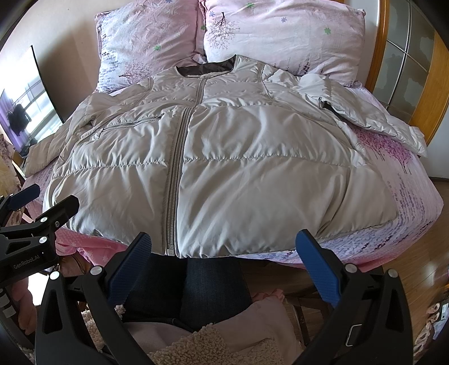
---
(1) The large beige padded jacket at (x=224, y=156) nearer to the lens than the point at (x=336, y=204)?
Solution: no
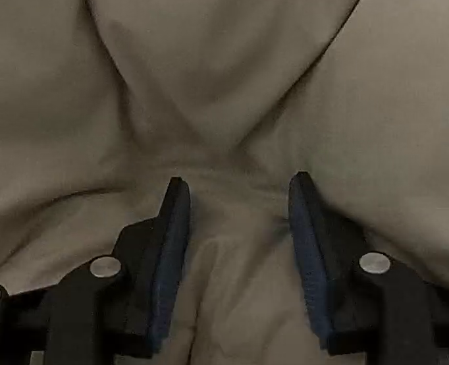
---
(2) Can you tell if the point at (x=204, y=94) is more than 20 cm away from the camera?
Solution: no
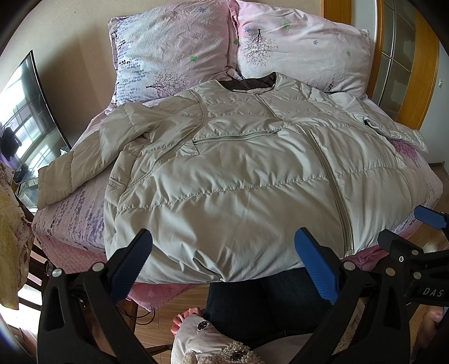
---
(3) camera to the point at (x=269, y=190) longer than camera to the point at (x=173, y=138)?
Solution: no
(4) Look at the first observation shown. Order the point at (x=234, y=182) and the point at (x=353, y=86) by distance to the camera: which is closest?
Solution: the point at (x=234, y=182)
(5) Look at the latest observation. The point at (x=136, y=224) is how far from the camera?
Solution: 16.8 cm
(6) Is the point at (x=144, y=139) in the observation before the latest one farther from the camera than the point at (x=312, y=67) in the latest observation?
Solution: no
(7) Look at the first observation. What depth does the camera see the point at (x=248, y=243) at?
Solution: 12.5 cm
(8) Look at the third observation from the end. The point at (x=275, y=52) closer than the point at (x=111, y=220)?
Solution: no
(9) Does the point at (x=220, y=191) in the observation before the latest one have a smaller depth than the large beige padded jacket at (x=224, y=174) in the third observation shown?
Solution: yes
